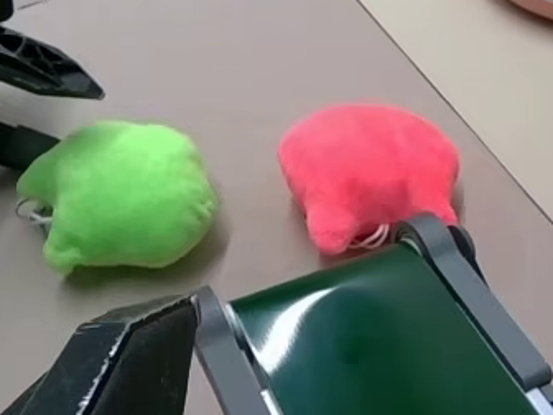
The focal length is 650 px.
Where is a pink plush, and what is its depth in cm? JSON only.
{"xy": [364, 168], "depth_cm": 32.5}
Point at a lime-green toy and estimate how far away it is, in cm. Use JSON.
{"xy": [125, 190], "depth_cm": 31.4}
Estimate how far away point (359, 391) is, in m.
0.239
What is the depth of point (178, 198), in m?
0.318
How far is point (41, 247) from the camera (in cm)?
34.8
